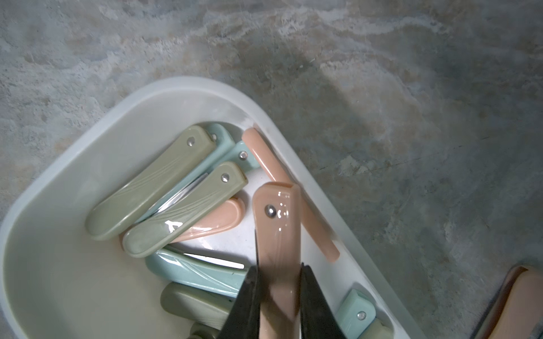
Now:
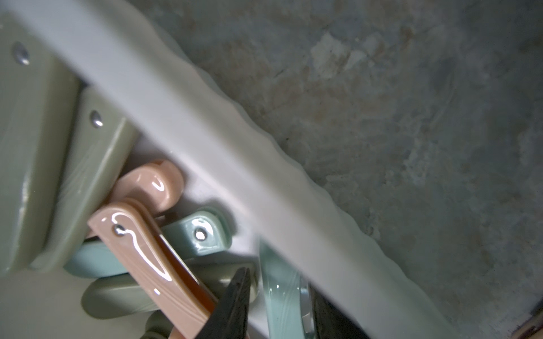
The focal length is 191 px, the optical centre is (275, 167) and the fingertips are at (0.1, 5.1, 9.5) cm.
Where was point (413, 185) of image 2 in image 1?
[389, 244]
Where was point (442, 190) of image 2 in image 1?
[406, 250]
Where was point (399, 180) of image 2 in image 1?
[382, 239]
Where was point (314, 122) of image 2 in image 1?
[337, 197]
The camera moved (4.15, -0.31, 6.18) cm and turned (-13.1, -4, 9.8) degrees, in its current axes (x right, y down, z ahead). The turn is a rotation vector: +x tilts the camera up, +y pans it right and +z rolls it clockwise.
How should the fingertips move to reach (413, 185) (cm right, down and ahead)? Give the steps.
Same point in image 1: (389, 244)
Lens distortion: small
Corrected for the turn = (389, 244) rotated by (13.1, 4, -9.8) degrees = (409, 178)
Disparity in y = 178 - 185 = -7 px, too small to triangulate
Depth by eye ≈ 8.9 cm
Right of the camera = (x - centre x) × depth / focal length = (413 - 275) × 8.9 / 191 = 6.4 cm
Down from the camera = (y - centre y) × depth / focal length = (185 - 167) × 8.9 / 191 = 0.8 cm
Offset = (right, down, depth) - fingertips = (6.4, 0.8, 8.9) - (0.1, 5.1, 9.5) = (6.3, -4.3, -0.6) cm
Between the fingers? no
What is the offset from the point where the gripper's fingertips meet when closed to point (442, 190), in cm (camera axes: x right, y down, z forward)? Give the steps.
Same point in image 1: (406, 250)
Lens distortion: small, but non-square pixels can throw off triangulation
Depth by eye ≈ 8.9 cm
Right of the camera = (x - centre x) × depth / focal length = (442 - 275) × 8.9 / 191 = 7.8 cm
Down from the camera = (y - centre y) × depth / focal length = (190 - 167) × 8.9 / 191 = 1.1 cm
Offset = (right, down, depth) - fingertips = (7.8, 1.1, 8.9) - (0.1, 5.1, 9.5) = (7.7, -4.0, -0.6) cm
Between the fingers? no
